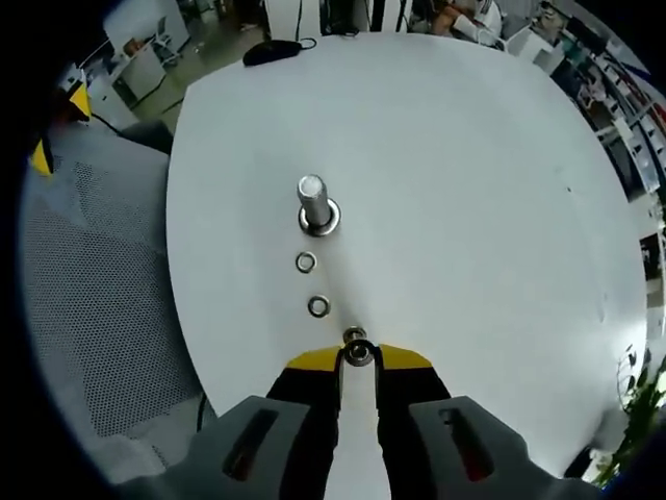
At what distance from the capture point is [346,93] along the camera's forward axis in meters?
0.24

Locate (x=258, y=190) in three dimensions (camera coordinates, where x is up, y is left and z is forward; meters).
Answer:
(0.063, 0.093, 0.208)

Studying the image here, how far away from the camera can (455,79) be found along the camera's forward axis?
267mm

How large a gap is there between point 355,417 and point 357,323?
9.3 centimetres

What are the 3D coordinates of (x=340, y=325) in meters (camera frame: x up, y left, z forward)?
(-0.063, 0.007, 0.180)

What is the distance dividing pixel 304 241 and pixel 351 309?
7.4cm

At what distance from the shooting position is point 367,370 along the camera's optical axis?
0.563 feet

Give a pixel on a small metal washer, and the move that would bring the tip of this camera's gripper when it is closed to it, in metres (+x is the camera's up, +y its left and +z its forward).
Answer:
(357,352), offset (-0.002, 0.006, -0.012)

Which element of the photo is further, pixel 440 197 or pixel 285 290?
pixel 440 197

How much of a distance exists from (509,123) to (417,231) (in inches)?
11.29

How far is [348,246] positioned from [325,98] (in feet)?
0.67

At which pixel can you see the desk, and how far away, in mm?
[469,188], 213 mm

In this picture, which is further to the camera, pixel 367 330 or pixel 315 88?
pixel 315 88

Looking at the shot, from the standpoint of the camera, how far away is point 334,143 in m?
0.22

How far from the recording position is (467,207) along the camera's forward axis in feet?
0.68

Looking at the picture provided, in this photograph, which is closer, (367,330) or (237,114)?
(367,330)

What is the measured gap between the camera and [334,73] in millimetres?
256

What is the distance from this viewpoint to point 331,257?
19.3 centimetres

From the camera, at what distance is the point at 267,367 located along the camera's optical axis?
17.0 centimetres

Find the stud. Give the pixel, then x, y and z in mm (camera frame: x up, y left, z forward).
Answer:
(314, 199), at (33, 22, 137)
